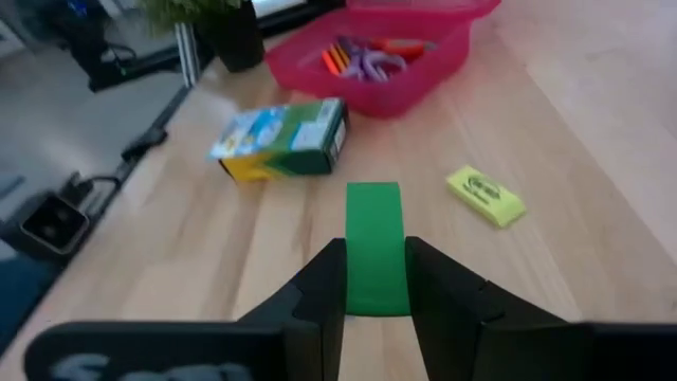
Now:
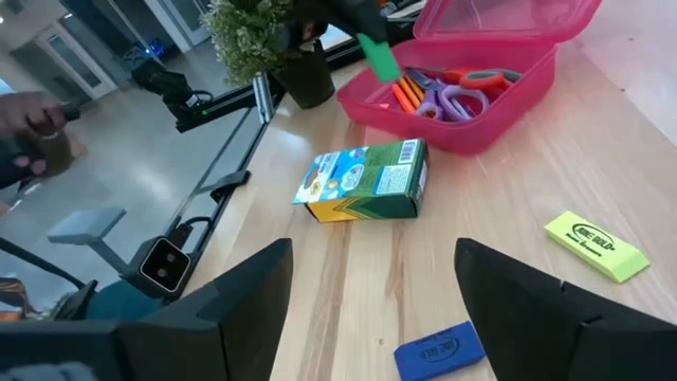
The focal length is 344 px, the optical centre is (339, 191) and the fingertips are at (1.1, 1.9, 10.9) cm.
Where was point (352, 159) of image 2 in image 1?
[272, 117]
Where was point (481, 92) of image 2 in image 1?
[403, 60]
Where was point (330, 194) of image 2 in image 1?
[245, 149]
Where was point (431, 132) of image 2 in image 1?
[351, 93]
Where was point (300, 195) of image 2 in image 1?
[215, 151]
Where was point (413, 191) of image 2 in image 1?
[327, 146]
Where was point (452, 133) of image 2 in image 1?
[370, 94]
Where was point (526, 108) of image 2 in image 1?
[441, 78]
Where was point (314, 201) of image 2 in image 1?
[229, 157]
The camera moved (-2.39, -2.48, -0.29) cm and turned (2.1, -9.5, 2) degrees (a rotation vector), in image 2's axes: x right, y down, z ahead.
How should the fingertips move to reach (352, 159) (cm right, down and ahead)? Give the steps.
In image 1: (272, 117)
Lens distortion: small
With the camera's turn undone = (272, 117) rotated by (-2.1, 9.5, -2) degrees = (328, 133)
Disparity in y = 133 - 159 = -26 px
Pixels from centre = 133 - 191 = -58 px
Depth = (focal length * move down - pixels from centre * move ahead) / disparity = (344 * (-2.48) - (-58) * (-0.29)) / (-26) = (-853.12 - 16.82) / (-26) = -869.94 / (-26) = 33.5 cm
Right of the camera = (x - centre x) * depth / focal length = (352 - 339) * 33.5 / 344 = 1.3 cm
Down from the camera = (y - centre y) * depth / focal length = (159 - 191) * 33.5 / 344 = -3.1 cm
From the fingertips = (right, down, depth) - fingertips = (1.3, -3.1, 33.5) - (1.1, 1.9, 10.9) = (0.2, -5.0, 22.6) cm
Between the fingers? no
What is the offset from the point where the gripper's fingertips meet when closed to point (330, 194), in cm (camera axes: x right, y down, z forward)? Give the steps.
In image 1: (245, 149)
Lens distortion: small
With the camera's turn undone = (245, 149) rotated by (-2.1, 9.5, -2) degrees = (303, 165)
Disparity in y = 165 - 194 = -29 px
Pixels from centre = 165 - 191 = -26 px
Depth = (focal length * move down - pixels from centre * move ahead) / disparity = (344 * (-2.48) - (-26) * (-0.29)) / (-29) = (-853.12 - 7.54) / (-29) = -860.66 / (-29) = 29.7 cm
Right of the camera = (x - centre x) * depth / focal length = (330 - 339) * 29.7 / 344 = -0.8 cm
Down from the camera = (y - centre y) * depth / focal length = (194 - 191) * 29.7 / 344 = 0.3 cm
From the fingertips = (right, down, depth) - fingertips = (-0.8, 0.3, 29.7) - (1.1, 1.9, 10.9) = (-1.9, -1.6, 18.8) cm
Between the fingers? no
